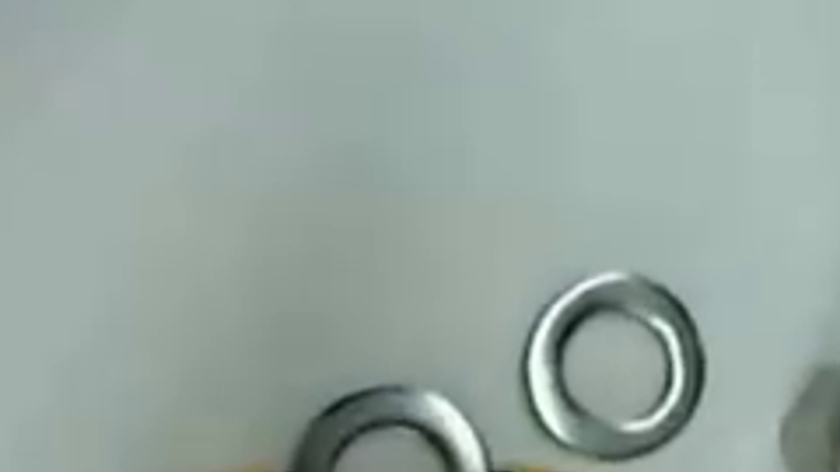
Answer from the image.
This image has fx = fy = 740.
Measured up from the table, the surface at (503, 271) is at 0 cm.
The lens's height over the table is 14 cm.
